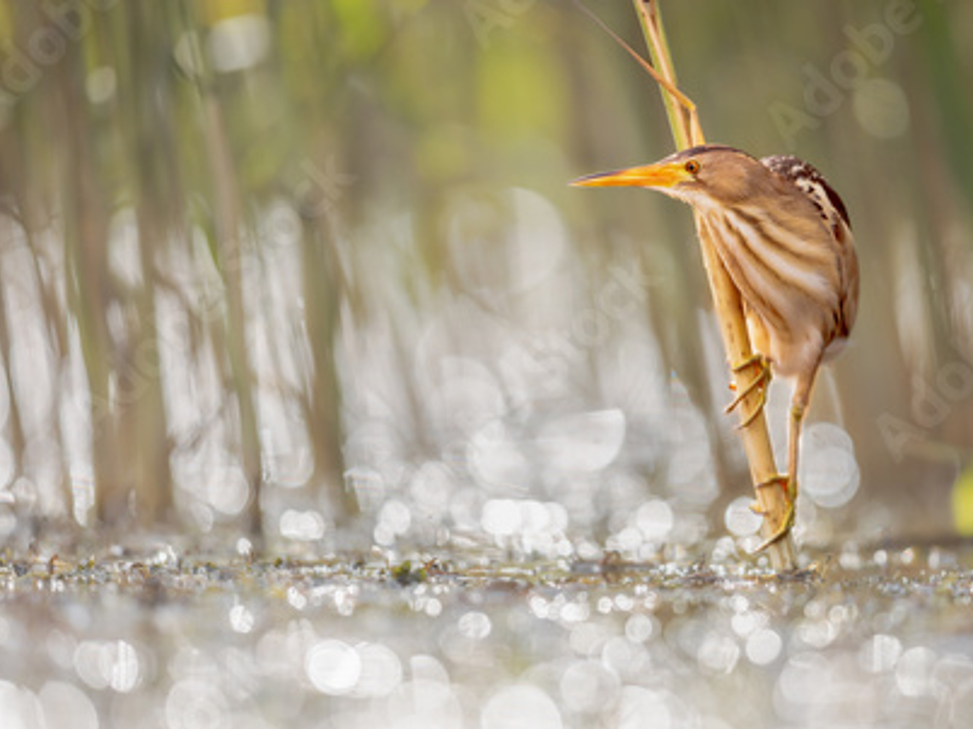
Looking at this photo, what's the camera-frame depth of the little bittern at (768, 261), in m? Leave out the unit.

1.298

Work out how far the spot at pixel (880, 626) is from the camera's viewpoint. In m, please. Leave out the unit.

1.329

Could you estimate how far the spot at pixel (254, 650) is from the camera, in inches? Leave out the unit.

52.6

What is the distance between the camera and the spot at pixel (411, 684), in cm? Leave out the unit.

128.2

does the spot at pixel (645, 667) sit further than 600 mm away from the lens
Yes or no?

yes

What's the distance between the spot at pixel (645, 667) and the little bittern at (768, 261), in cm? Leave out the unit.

21.8

